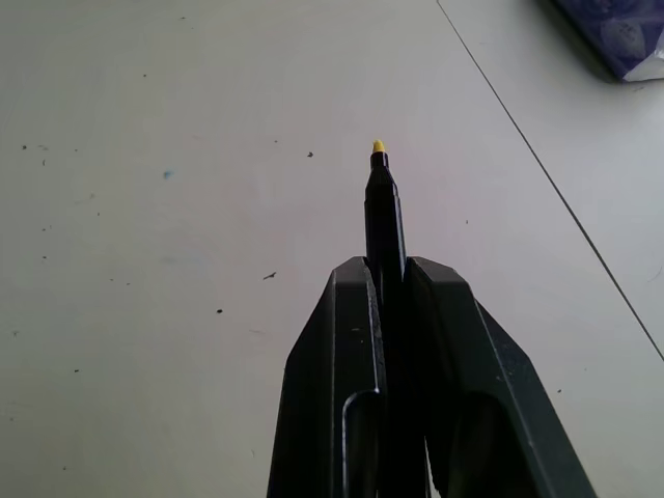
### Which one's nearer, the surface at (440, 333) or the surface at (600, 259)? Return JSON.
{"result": "surface at (440, 333)"}

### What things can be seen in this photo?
Black gripper, marker, purple package, white surface

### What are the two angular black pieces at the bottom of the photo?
Gripper jaws

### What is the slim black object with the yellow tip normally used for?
Writing or drawing

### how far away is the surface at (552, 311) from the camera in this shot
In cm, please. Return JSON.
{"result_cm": 20.0}

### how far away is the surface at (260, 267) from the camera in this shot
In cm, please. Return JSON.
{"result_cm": 17.6}

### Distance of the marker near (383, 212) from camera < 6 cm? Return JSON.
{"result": false}

